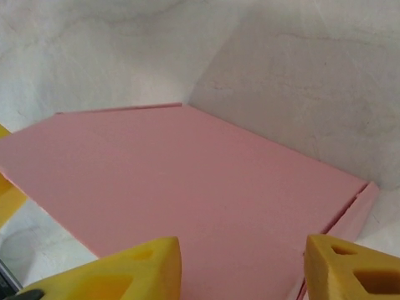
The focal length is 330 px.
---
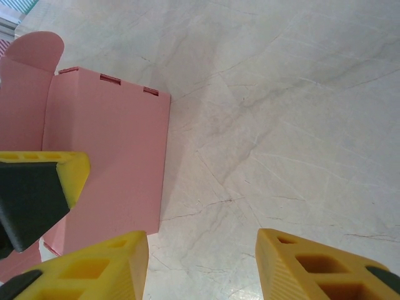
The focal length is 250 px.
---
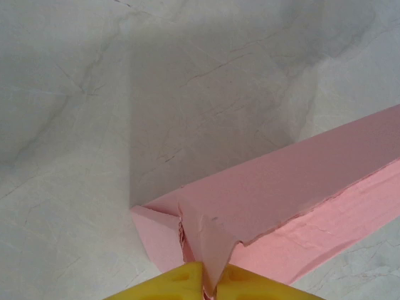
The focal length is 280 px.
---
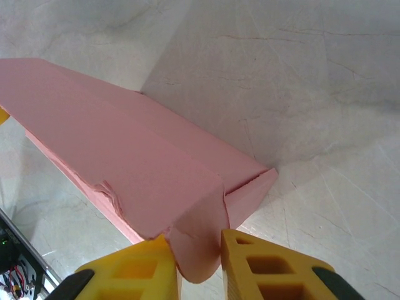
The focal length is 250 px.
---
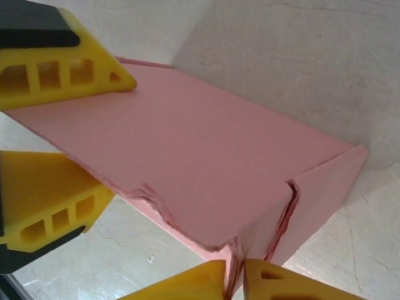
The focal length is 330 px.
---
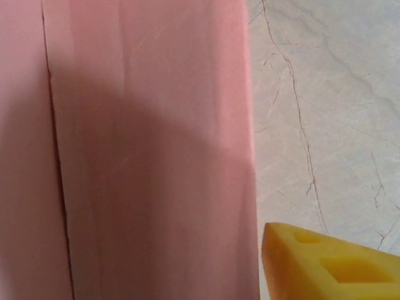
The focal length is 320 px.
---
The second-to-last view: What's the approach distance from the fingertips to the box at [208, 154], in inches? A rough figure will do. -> 1
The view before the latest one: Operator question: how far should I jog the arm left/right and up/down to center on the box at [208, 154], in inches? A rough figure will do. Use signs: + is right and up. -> 0, 1
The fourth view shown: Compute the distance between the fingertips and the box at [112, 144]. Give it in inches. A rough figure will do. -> 2
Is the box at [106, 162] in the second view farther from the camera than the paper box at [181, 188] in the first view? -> Yes.
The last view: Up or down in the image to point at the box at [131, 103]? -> up
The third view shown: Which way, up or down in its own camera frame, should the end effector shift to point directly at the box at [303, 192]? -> up
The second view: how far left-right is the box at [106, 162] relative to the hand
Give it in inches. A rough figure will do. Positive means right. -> -3
